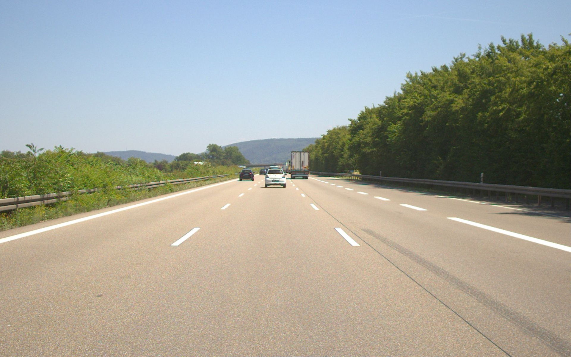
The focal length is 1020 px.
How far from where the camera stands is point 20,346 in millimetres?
8595

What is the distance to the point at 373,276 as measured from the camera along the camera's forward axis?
14.2 m

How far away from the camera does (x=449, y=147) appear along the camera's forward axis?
78769 mm

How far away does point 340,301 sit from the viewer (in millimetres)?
11451

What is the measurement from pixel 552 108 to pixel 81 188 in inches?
947

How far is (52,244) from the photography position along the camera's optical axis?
19548 mm

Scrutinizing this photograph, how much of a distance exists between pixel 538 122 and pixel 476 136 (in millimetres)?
14881

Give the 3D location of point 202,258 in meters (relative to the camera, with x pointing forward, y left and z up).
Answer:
(16.83, 1.35, -1.38)

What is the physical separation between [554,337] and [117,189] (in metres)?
33.9

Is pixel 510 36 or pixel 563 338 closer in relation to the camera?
pixel 563 338

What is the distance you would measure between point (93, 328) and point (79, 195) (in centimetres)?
2559

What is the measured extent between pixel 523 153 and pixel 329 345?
4772 centimetres

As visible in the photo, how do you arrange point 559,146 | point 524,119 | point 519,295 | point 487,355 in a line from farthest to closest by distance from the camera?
point 524,119 > point 559,146 > point 519,295 > point 487,355

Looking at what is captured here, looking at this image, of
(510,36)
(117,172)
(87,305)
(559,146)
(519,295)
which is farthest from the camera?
(510,36)

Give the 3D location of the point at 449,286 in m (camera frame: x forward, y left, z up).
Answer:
(13.14, -2.14, -1.42)

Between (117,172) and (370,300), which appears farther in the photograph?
(117,172)

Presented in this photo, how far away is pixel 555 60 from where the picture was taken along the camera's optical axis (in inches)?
1856

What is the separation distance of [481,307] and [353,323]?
1.90 metres

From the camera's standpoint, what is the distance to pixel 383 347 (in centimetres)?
856

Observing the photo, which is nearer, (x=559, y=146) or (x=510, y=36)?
(x=559, y=146)

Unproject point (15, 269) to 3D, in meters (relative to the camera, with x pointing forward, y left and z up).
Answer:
(14.94, 3.93, -1.38)

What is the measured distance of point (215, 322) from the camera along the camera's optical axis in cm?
990

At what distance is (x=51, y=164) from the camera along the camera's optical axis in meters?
31.2
